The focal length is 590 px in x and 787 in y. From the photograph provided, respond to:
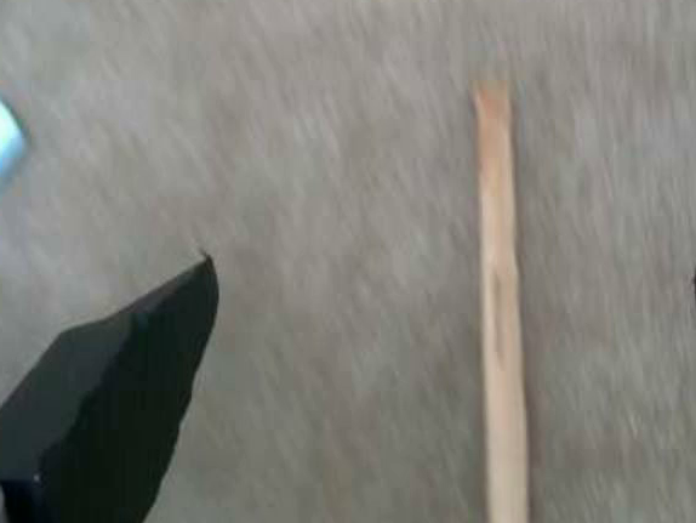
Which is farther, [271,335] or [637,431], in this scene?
[271,335]

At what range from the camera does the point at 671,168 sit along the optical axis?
0.292m

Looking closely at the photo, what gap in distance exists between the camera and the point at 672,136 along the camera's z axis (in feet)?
0.978

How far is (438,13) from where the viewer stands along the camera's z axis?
0.384m

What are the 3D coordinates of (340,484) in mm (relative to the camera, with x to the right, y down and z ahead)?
(-3, 85, 299)

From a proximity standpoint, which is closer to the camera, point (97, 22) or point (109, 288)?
point (109, 288)

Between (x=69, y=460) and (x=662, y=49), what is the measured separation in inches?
13.34

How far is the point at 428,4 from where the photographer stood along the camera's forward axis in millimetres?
390

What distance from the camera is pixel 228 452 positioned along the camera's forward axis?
32.8 cm

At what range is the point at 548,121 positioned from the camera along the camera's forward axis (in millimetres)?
327

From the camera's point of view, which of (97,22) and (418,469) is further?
(97,22)

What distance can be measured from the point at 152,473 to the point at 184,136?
34.8 centimetres

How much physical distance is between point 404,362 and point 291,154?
13.6 cm

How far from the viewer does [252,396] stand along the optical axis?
13.18 inches

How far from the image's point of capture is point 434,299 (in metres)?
0.315

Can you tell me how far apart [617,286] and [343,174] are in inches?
6.61

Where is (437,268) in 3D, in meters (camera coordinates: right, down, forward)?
(0.050, 0.003, 0.321)

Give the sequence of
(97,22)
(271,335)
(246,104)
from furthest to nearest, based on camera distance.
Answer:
(97,22), (246,104), (271,335)

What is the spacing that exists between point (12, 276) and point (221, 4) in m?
0.208

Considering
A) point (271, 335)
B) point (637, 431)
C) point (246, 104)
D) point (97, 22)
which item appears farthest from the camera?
point (97, 22)

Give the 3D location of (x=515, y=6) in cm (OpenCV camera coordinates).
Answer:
(10.6, -12.0, 36.4)

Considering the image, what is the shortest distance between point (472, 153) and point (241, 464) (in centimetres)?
18.3

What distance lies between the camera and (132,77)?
1.532 feet
